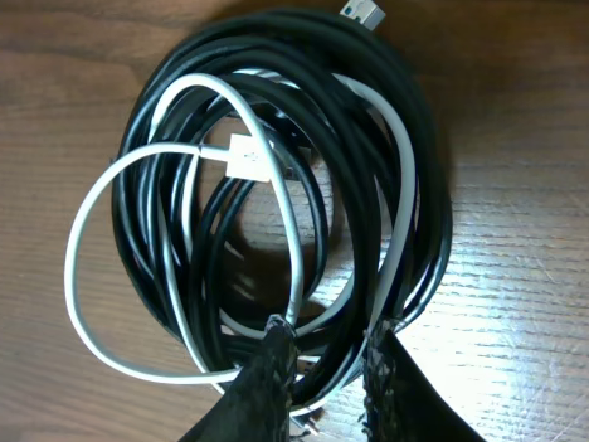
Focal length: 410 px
* **farther of the spot at pixel (418,166) and the spot at pixel (337,398):** the spot at pixel (337,398)
* **the spot at pixel (457,362) depth value:** 5.6 inches
* **spatial distance the spot at pixel (473,184) to the spot at pixel (457,362):** 2.6 inches
* **straight-line distance the spot at pixel (531,164) to the spot at pixel (418,166):** 1.4 inches
